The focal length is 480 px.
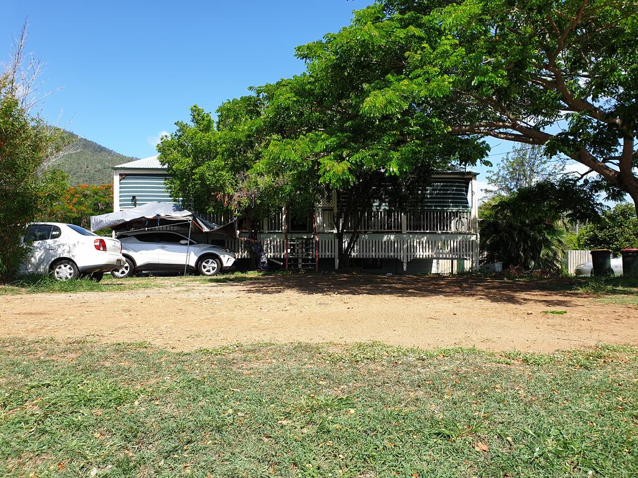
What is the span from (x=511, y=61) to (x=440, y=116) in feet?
5.63

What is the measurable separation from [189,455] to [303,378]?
1.29 m

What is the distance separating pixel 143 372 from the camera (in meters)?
3.93

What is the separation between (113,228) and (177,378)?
12.8 m

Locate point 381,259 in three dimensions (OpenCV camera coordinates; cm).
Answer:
(242, 81, 1862)

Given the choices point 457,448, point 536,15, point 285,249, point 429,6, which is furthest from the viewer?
point 285,249

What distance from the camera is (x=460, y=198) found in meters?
18.6

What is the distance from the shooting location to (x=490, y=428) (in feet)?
9.77

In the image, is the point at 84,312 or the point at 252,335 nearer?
the point at 252,335

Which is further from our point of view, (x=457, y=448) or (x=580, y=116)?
(x=580, y=116)

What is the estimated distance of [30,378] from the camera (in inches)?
149

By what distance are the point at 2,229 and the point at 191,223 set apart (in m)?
6.06

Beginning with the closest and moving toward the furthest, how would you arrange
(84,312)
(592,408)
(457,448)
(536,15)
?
(457,448) < (592,408) < (84,312) < (536,15)

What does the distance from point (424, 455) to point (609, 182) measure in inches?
471

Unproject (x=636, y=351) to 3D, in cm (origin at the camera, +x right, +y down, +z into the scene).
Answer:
(313, 111, 475)

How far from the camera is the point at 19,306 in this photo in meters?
7.28

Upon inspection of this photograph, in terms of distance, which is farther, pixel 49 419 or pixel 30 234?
pixel 30 234

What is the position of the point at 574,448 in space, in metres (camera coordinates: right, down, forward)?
(1.46, 1.20, 2.75)

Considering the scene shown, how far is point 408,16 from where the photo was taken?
10.2 meters

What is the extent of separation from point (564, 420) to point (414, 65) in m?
7.76

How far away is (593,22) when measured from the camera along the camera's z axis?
30.9 feet

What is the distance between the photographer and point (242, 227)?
1697 centimetres

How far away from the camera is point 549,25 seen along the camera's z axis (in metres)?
9.16
